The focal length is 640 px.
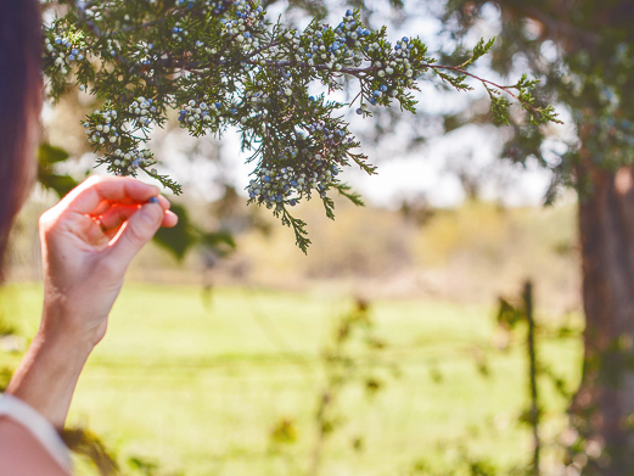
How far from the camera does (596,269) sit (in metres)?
2.78

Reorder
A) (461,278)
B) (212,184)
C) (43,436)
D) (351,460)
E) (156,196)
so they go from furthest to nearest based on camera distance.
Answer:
(461,278) → (351,460) → (212,184) → (156,196) → (43,436)

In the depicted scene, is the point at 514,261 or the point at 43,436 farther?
the point at 514,261

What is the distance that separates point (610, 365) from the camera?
7.84 feet

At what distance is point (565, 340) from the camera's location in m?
2.57

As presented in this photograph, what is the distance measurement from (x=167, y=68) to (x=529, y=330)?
1.99m

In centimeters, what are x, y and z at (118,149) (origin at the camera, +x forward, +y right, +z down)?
(90, -27, -12)

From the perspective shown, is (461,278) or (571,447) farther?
(461,278)

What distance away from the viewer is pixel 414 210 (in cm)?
398

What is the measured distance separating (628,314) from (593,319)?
152mm

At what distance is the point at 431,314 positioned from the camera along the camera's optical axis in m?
11.9

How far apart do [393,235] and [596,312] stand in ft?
10.4

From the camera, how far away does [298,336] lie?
545 inches

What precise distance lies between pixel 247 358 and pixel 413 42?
6.84 feet

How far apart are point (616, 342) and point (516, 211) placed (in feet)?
6.20

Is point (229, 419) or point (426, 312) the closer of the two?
point (229, 419)

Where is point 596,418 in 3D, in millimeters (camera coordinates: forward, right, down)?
(2644, 1185, 763)

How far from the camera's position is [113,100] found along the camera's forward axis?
0.93 metres

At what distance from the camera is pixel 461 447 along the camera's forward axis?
2.52m

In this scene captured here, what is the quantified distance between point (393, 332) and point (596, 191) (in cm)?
1010

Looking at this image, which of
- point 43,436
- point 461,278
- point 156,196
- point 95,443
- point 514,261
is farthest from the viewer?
point 514,261

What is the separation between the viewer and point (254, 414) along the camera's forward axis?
774cm

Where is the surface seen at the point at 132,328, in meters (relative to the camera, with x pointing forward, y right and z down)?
(8.43, -2.40, 1.18)
